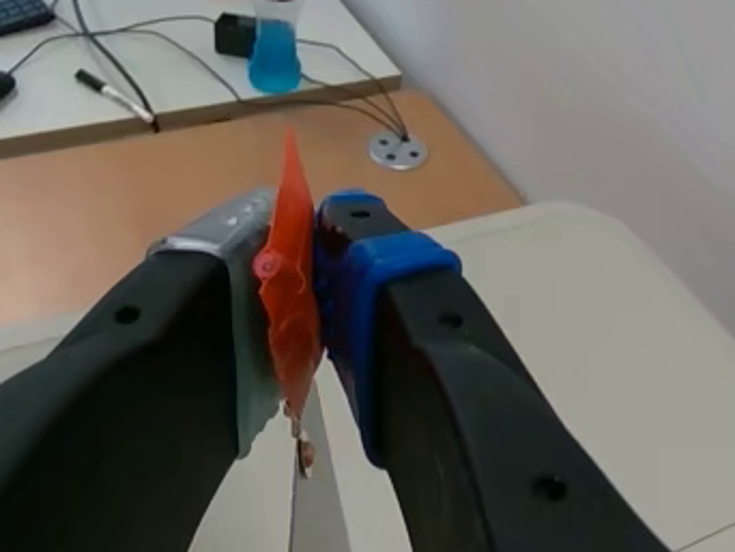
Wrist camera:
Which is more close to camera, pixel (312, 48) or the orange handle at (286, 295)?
orange handle at (286, 295)

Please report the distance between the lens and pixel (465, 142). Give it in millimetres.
1062

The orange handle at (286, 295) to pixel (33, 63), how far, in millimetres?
1075

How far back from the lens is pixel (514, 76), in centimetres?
95.8

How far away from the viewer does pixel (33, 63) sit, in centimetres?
106.6

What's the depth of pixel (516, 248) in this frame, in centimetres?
61.8

